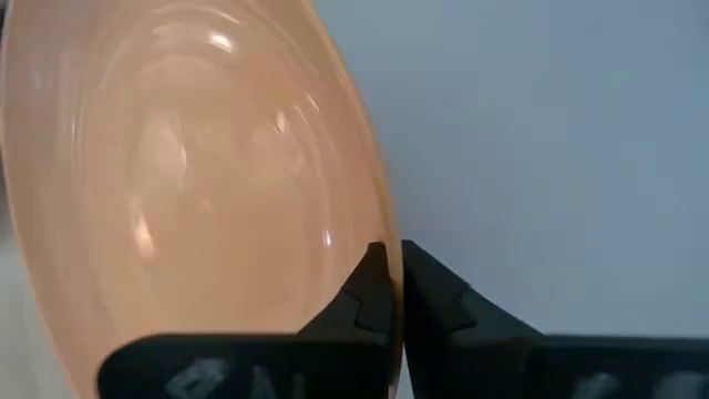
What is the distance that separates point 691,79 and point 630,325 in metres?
0.15

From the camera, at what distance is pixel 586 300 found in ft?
0.69

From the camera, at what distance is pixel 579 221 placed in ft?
0.70

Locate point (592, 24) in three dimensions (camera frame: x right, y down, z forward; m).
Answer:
(0.151, -0.111, 0.224)

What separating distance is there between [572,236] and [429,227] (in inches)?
3.35

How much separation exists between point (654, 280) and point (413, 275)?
0.20 metres

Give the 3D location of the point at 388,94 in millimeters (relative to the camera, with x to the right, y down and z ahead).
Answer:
(25, -76, 258)

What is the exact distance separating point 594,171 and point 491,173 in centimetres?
5.9

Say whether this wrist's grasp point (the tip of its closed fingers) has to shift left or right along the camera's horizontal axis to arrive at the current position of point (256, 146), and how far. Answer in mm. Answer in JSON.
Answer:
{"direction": "left", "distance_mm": 51}

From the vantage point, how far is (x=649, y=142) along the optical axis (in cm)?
21.0

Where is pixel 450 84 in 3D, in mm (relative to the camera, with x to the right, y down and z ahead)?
(67, -80, 247)

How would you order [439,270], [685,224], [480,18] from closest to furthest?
[439,270] < [685,224] < [480,18]

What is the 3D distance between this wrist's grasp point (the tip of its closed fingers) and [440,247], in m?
0.13

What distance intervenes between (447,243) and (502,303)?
0.05 meters

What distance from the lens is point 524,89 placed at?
0.23 m

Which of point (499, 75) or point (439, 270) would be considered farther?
point (499, 75)

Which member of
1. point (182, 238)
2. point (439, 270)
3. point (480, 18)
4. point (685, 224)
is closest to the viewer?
point (439, 270)

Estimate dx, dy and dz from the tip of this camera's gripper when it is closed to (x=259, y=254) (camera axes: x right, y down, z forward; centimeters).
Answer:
(-5.0, 0.4, 4.0)

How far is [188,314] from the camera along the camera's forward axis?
163mm

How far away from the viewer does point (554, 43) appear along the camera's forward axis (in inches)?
9.00

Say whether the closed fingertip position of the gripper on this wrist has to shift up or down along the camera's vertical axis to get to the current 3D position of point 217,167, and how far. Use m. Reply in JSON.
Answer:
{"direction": "up", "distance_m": 0.033}

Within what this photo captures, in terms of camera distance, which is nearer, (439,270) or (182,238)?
(439,270)

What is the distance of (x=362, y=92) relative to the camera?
0.27 m

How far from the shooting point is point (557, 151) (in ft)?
0.72

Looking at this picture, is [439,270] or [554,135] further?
[554,135]

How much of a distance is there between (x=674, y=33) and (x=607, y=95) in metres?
0.05

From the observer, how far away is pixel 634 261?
205mm
